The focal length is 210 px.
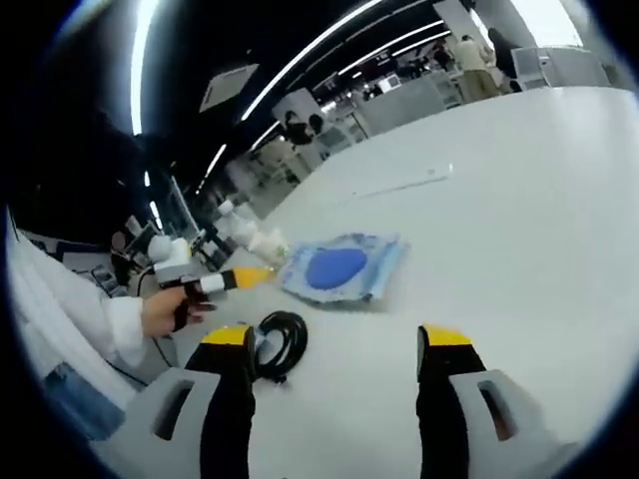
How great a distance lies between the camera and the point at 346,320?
0.228 m

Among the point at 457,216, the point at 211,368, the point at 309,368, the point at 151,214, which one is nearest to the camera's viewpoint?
the point at 211,368

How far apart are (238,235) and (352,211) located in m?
0.244

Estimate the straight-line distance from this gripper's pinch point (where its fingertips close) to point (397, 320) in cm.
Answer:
8.9

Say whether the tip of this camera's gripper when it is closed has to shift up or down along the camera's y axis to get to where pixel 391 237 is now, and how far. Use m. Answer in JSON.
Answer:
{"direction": "up", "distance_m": 0.050}

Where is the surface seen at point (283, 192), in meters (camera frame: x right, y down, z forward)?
(-1.195, -1.007, 5.043)

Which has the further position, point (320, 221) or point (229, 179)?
point (229, 179)

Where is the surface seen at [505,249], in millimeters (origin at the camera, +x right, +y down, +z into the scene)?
(181, 18, 164)

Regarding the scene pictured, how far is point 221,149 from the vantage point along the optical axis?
4450 millimetres

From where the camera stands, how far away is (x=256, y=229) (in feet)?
1.373

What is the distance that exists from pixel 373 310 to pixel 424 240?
0.111 m

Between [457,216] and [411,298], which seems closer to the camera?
[411,298]

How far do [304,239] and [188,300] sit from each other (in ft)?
0.945

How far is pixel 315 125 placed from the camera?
2.758 metres

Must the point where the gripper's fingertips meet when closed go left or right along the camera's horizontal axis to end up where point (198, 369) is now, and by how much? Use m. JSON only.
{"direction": "left", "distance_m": 0.065}

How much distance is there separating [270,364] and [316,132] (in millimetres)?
3037

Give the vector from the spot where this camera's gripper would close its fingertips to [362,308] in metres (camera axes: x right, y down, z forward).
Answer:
(0.025, 0.032, 0.102)

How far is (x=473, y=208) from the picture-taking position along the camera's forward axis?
9.35 inches

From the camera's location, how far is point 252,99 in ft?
12.094

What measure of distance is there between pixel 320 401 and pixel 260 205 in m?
5.159

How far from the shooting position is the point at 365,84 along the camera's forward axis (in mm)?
2841

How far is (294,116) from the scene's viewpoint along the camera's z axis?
3361 millimetres

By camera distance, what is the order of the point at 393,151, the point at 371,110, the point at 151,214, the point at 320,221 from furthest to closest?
the point at 151,214
the point at 371,110
the point at 393,151
the point at 320,221

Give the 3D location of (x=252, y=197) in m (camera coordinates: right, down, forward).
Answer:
(-2.031, -0.918, 5.077)

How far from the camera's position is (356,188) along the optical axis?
53.6 centimetres

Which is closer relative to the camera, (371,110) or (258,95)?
(371,110)

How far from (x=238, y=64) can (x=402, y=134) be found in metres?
3.259
